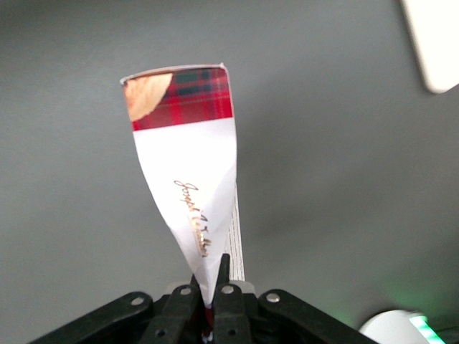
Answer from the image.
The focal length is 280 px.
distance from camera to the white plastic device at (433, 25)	0.465 m
